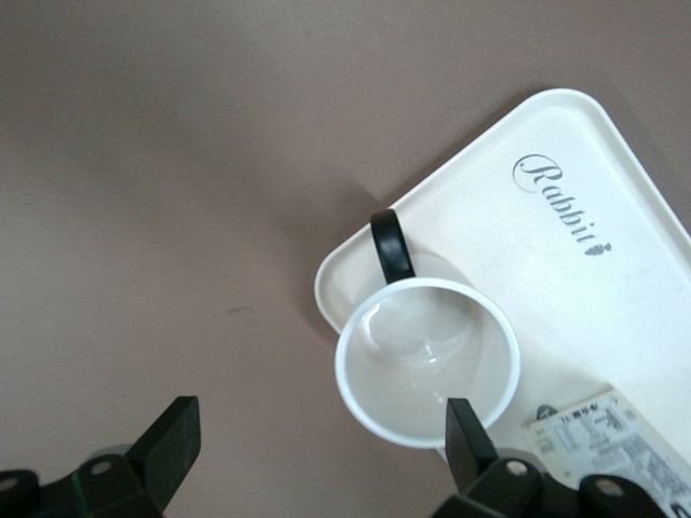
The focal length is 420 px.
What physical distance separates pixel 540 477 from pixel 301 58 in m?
0.261

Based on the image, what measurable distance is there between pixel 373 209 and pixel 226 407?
0.633ft

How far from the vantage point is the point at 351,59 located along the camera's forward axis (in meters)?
0.267

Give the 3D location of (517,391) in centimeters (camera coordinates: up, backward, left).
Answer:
(-9.4, -30.5, -12.4)

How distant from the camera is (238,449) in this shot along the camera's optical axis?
0.337 metres

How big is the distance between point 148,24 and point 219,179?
10.8cm

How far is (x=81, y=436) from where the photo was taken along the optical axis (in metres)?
0.345

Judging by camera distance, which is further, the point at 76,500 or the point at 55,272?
the point at 55,272

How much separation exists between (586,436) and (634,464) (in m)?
0.033

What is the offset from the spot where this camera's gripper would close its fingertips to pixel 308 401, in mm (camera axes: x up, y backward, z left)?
(-45, -158, 21)

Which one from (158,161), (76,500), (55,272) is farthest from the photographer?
(55,272)

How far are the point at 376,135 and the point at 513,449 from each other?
9.97 inches

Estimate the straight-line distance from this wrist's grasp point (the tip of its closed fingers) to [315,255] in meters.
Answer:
0.149

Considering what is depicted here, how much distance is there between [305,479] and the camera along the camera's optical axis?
1.109 ft

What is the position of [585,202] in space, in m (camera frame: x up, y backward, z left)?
(0.040, -0.271, -0.155)

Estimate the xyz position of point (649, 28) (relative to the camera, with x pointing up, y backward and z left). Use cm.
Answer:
(14.2, -25.1, -18.1)

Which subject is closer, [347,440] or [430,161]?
[430,161]

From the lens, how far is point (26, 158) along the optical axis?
0.973ft

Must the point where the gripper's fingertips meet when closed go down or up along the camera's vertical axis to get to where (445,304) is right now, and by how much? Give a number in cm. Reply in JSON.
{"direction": "up", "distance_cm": 3.4}

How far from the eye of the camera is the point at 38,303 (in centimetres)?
32.1

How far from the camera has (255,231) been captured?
0.971 feet

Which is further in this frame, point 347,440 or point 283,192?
point 347,440

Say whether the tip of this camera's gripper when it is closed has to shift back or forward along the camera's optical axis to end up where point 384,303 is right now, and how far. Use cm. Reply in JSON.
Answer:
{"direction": "forward", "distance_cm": 12.9}

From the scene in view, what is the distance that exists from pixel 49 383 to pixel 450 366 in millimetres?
318

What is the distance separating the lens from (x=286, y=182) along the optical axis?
11.29 inches

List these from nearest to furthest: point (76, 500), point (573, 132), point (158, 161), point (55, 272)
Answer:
point (76, 500)
point (573, 132)
point (158, 161)
point (55, 272)

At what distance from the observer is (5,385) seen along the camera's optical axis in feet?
1.115
